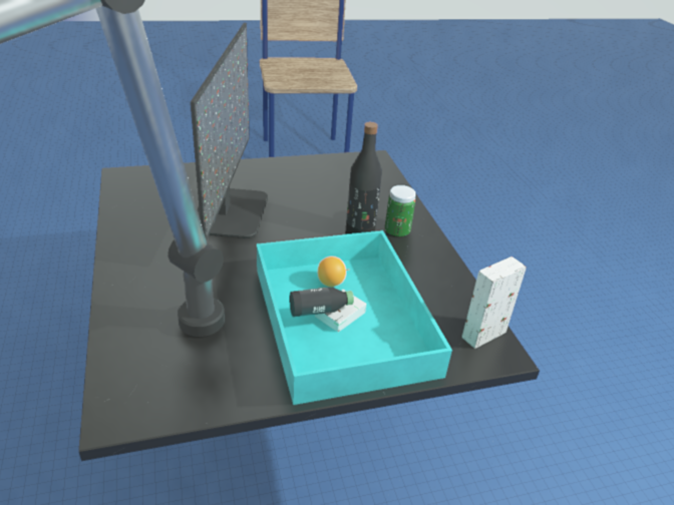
| Euclidean distance the monitor seen at [225, 146] to the box seen at [492, 302] | 0.7 meters. |
| the box seen at [492, 302] depth (from camera) | 1.2 meters. |
| straight-line distance the bottle seen at [318, 301] to pixel [368, 210] | 0.3 meters. |
| pixel [558, 264] range from camera | 2.6 meters. |
